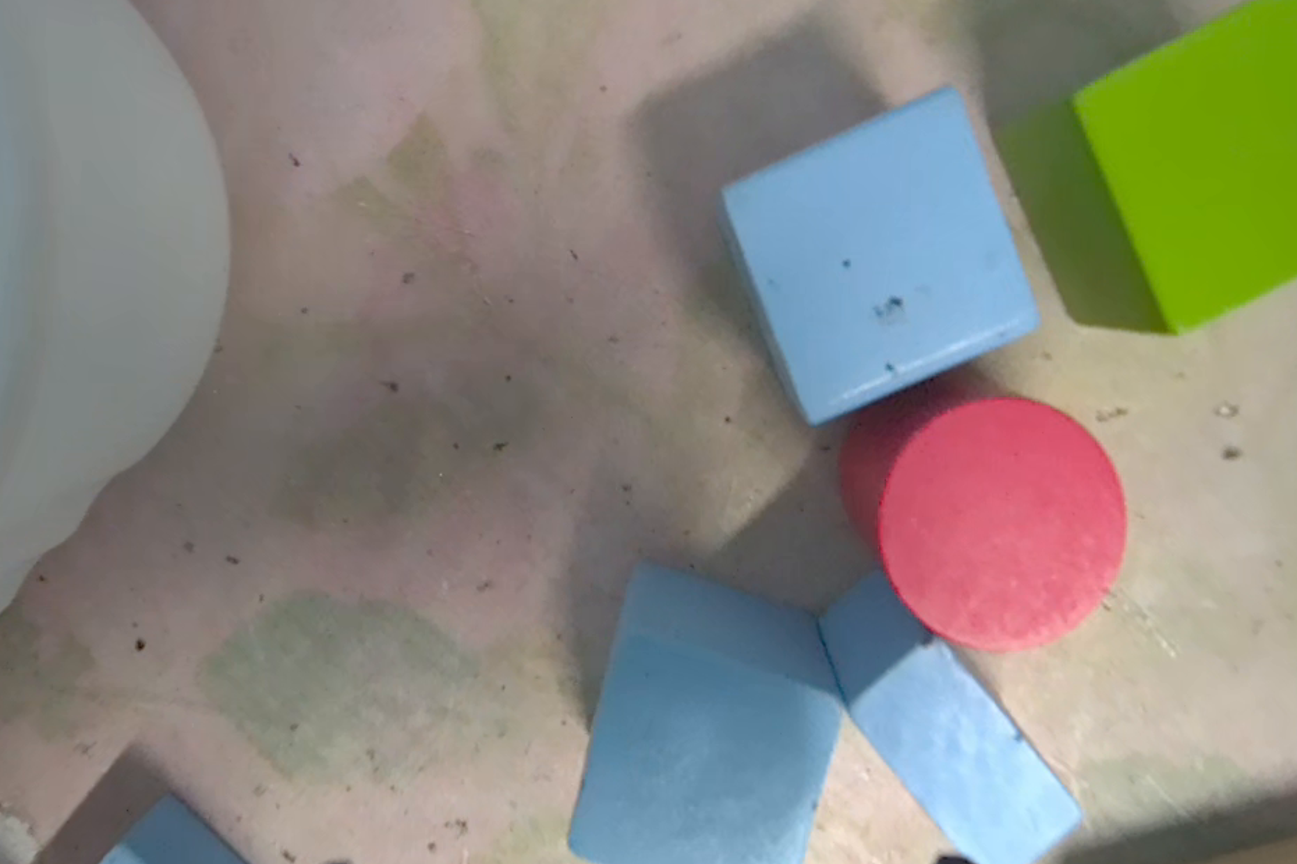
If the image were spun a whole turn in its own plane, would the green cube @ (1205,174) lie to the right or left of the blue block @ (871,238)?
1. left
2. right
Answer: 2
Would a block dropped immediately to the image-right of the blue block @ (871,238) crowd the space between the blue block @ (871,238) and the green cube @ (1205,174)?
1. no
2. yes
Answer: 2
